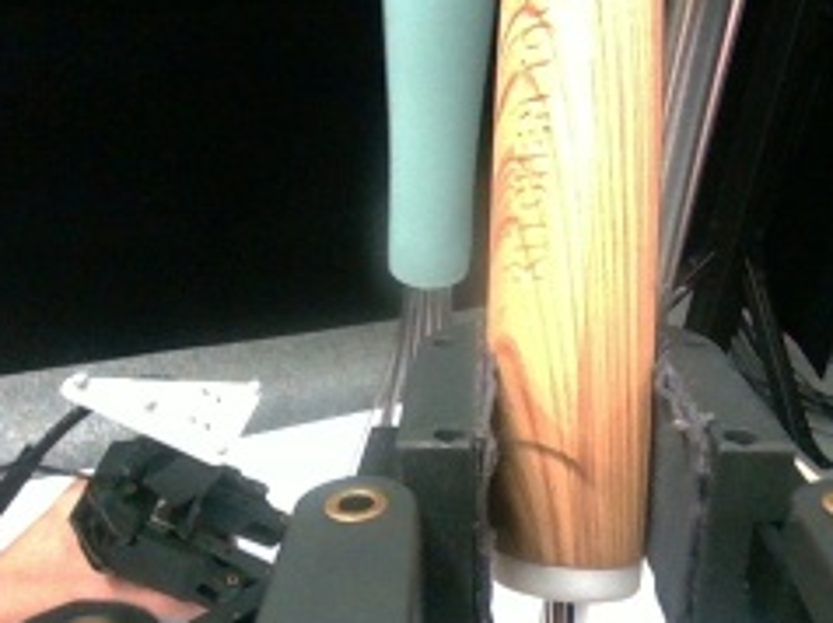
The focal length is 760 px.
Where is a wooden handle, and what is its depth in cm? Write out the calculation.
Position in the image: (575, 141)
Edge pixels: (492, 264), (657, 269)
Size in the image = √((657 − 492)² + (269 − 264)²) = 165 px
Real size ≈ 2.2 cm
Depth = focal length × real size / size in the image = 760 × 2.2 / 165 = 10.1 cm
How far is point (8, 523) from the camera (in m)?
0.473
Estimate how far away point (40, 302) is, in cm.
124.5
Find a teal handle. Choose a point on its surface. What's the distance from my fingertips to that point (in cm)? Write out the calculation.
Where the fingertips would meet: pixel (545, 397), depth ≈ 11.2 cm
Teal handle: pixel (432, 99), depth ≈ 17.2 cm
Forward = object depth − fingertip depth = 17.2 − 11.2 = 6.0 cm
Right of the fingertips ≈ -2.1 cm
Down from the fingertips ≈ -6.4 cm
Straight-line distance = √(forward² + right² + down²) = √(6.0² + (-2.1)² + (-6.4)²) = 9.0 cm
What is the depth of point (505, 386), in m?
0.098
